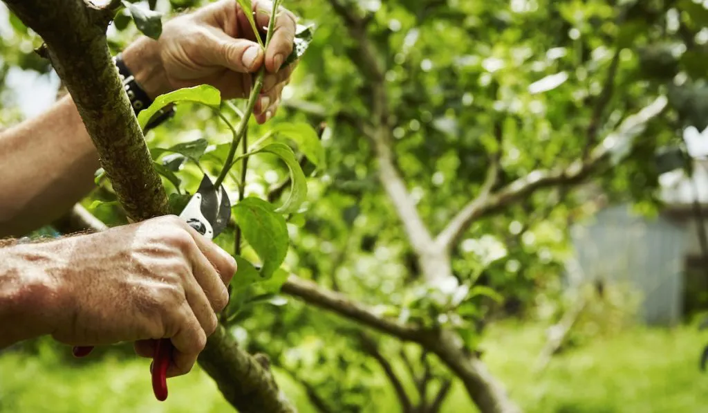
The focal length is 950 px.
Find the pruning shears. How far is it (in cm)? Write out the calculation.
Location: (207, 225)
Opposite edges: (152, 389), (213, 187)
Span in the image = √((213 − 152)² + (389 − 187)²) = 211 px
Actual span ≈ 12.0 cm
Depth = focal length × actual span ÷ span in the image = 950 × 12.0 ÷ 211 = 54.0 cm
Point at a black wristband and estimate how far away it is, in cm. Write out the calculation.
Location: (140, 95)
Opposite edges: (113, 57), (160, 122)
Span in the image = √((160 − 113)² + (122 − 57)²) = 80 px
Actual span ≈ 5.7 cm
Depth = focal length × actual span ÷ span in the image = 950 × 5.7 ÷ 80 = 67.7 cm
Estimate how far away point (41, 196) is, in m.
0.686
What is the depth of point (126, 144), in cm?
48.1
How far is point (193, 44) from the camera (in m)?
0.625
